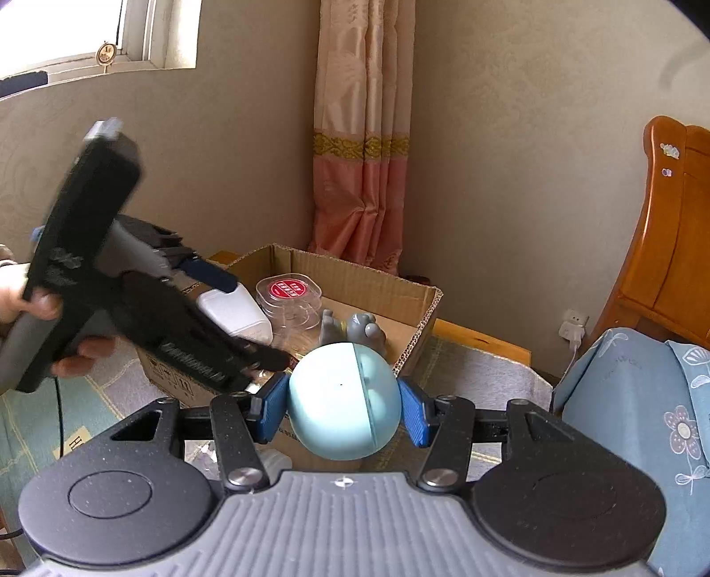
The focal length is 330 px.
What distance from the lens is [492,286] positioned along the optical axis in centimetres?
101.8

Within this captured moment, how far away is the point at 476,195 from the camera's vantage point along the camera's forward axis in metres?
0.913

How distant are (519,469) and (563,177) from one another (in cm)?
100.1

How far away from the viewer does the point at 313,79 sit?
699 mm

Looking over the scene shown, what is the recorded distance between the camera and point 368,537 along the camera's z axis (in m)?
0.042

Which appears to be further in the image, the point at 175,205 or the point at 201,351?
the point at 175,205

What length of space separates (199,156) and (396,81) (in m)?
0.471

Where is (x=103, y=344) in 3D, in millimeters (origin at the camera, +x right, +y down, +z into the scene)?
(-141, 23, 157)

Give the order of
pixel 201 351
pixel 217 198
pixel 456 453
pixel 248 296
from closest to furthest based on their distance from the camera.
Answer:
pixel 456 453 < pixel 201 351 < pixel 248 296 < pixel 217 198

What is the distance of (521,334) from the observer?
1032 millimetres

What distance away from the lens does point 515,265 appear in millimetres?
945

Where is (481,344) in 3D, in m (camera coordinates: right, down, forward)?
(0.185, 0.053, 0.413)

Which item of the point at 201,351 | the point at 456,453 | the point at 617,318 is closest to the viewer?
the point at 456,453

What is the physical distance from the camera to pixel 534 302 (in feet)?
3.157

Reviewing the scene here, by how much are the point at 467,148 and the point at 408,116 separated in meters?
0.244

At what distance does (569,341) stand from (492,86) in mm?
857

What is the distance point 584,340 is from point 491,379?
2.571ft

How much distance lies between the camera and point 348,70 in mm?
594

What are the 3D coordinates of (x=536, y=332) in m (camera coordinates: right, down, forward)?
(0.668, 0.096, 1.001)

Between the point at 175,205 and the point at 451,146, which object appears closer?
the point at 175,205

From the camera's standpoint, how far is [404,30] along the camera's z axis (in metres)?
0.585

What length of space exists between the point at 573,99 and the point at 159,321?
1053 mm

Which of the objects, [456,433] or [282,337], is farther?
[282,337]
